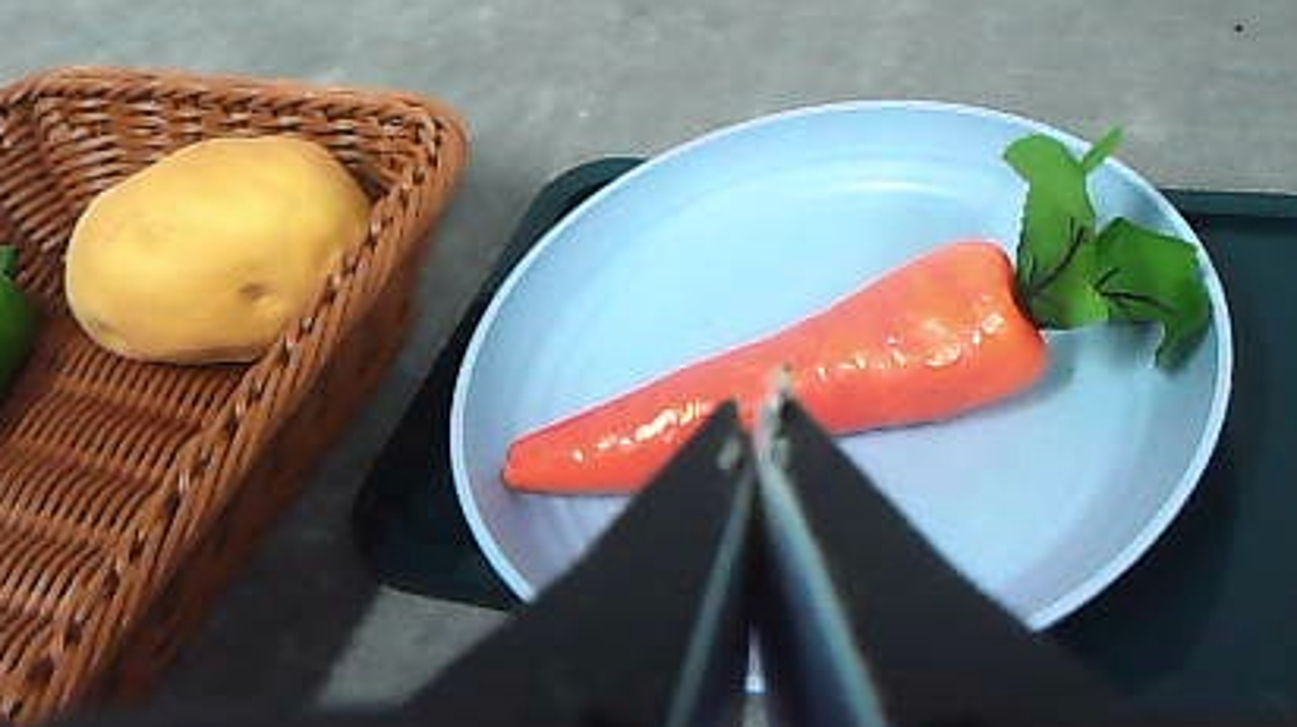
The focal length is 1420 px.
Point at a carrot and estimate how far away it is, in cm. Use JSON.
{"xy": [930, 341], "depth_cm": 34.3}
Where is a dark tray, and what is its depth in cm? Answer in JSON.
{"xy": [1285, 593], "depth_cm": 31.2}
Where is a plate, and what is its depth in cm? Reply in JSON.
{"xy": [741, 231], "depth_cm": 42.1}
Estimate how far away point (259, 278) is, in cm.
39.3
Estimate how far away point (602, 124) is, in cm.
50.1
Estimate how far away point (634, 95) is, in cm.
51.1
